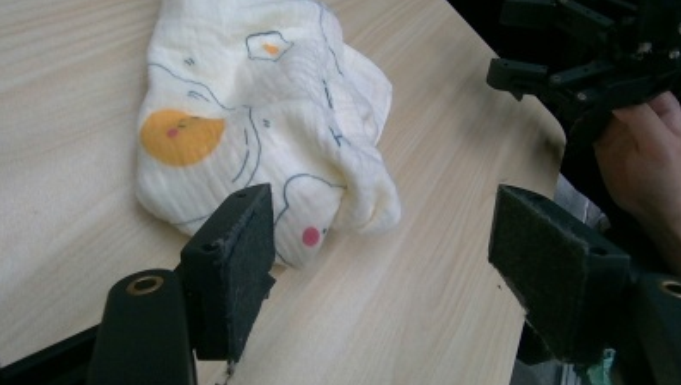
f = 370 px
ok so the cloth seen at [263, 126] and the point at [669, 236], which one is further away from the camera in this shot
The point at [669, 236].
What's the range from the camera to the point at [260, 57] in centimetres? No need to be exact.
20 cm.
What depth does the camera see the point at [384, 195] at in centimetres? No need to be exact.
18 cm.
How far does the point at [355, 203] lie from the point of view of this shot in centimetres? No need to be exact.
17 cm.
What distance is the point at [133, 265] from the camera at in centimetres? No need to be exact.
15 cm.
Please report the distance between the lens and the point at [26, 52]. Give it in centimetres. No need to be exact.
17 cm.
